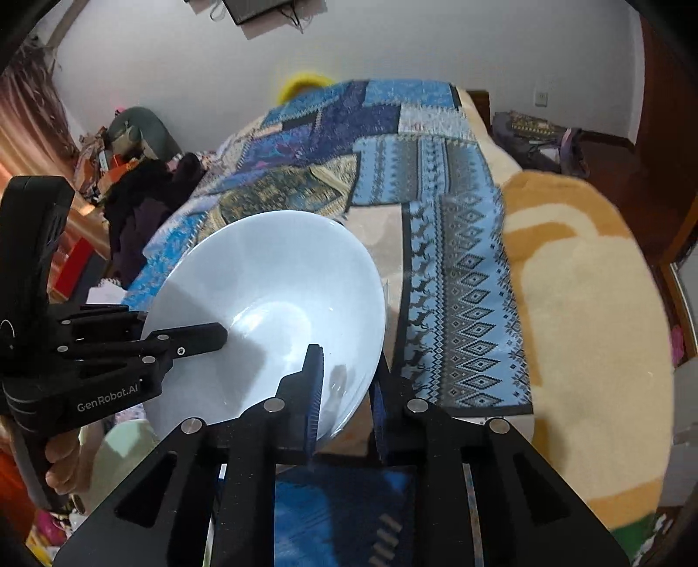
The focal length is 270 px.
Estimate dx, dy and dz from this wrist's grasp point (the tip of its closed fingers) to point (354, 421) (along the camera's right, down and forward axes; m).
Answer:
(0.006, 0.041, 0.017)

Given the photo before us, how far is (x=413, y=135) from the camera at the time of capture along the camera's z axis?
0.346 metres

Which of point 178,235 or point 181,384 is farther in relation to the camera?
point 178,235

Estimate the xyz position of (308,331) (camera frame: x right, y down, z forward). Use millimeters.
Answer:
(-20, 25, 162)

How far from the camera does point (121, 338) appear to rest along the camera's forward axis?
0.462ft

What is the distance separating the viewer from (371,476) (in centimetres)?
12.2

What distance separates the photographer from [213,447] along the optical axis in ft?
0.202

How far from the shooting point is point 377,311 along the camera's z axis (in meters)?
0.108

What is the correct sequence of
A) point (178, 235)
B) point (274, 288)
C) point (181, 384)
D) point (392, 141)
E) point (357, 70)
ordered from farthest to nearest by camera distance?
1. point (357, 70)
2. point (178, 235)
3. point (392, 141)
4. point (274, 288)
5. point (181, 384)

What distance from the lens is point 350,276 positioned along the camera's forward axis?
0.137 metres

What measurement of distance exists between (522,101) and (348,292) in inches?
63.17

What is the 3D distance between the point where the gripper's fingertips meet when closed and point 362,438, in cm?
4.9

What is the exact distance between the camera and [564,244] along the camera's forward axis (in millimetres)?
138

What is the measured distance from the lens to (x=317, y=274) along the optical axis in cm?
15.8

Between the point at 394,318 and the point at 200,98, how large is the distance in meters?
1.623

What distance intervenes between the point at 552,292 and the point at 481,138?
0.333 m

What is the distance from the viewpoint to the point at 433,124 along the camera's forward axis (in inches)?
14.34

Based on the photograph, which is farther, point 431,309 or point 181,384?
point 431,309

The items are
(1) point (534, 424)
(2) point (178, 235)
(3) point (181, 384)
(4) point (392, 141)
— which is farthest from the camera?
(2) point (178, 235)

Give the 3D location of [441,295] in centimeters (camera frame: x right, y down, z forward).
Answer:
(7.5, 0.4, 19.3)

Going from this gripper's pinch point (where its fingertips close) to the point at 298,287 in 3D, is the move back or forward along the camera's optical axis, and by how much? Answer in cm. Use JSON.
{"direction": "forward", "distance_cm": 3.9}

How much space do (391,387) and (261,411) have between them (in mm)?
44

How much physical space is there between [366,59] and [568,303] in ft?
4.437

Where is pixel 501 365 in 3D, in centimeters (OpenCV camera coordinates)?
(10.0, 4.7, 14.2)

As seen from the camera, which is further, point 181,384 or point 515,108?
point 515,108

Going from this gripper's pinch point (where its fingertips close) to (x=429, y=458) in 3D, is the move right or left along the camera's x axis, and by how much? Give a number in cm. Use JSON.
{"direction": "right", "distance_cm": 2.1}

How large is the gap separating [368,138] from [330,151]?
0.239 feet
